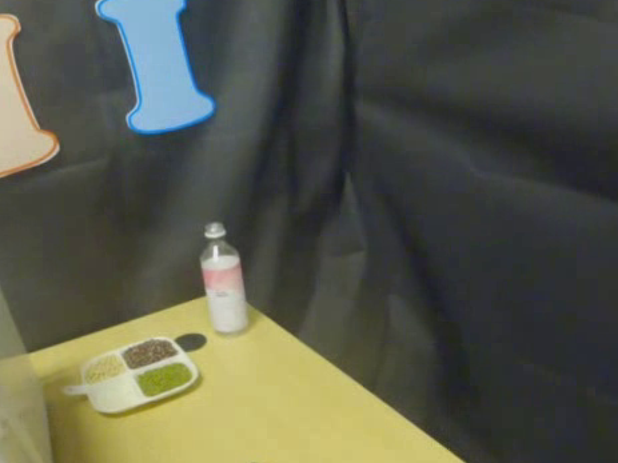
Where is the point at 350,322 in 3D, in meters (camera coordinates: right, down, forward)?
(0.103, 0.229, 0.976)

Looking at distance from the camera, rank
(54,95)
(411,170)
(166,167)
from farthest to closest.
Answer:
(411,170)
(166,167)
(54,95)

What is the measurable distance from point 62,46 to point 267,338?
629 millimetres

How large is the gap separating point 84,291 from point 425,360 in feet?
2.427

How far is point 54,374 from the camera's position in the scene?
1.808ft

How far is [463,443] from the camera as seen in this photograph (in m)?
0.830

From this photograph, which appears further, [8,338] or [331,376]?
[331,376]

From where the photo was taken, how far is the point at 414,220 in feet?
2.815

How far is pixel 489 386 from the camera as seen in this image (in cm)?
77.8

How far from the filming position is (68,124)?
0.583 m

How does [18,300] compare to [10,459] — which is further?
[18,300]

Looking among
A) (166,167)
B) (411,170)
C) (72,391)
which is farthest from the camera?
(411,170)

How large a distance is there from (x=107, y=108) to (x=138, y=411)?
0.534 m

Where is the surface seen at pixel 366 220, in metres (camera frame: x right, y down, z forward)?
(0.130, -0.029, 0.947)

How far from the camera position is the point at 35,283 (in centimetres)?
59.5

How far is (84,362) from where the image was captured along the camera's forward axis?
58.6 centimetres

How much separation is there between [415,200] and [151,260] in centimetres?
53.2

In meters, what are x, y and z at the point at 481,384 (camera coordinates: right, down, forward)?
(0.392, 0.319, 0.794)

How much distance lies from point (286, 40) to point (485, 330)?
717 mm

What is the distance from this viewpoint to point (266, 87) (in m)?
0.771

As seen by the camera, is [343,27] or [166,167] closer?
[166,167]

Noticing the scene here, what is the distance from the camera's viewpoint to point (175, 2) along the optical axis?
65.0 cm

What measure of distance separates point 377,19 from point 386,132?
10.95 inches
